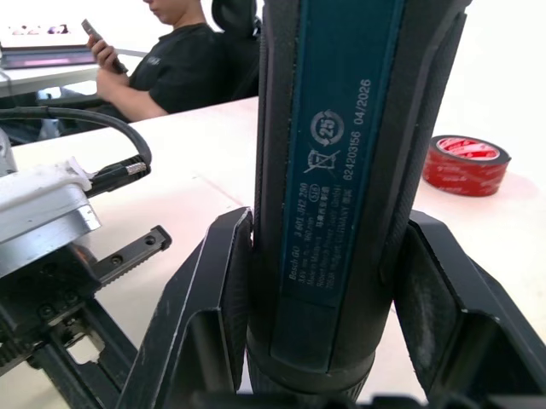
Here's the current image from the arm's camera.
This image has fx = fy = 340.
Measured from the camera, the closer of the spot at x=175, y=42 and the spot at x=231, y=377 is the spot at x=231, y=377.
Of the spot at x=30, y=297 and the spot at x=306, y=359, the more remote from the camera is the spot at x=30, y=297.
Along the camera's viewing axis, the spot at x=67, y=361 is 0.13 m out.
The spot at x=288, y=354 appears at a camera distance of 0.08 m.
The spot at x=179, y=290 appears at a camera distance of 0.06 m.
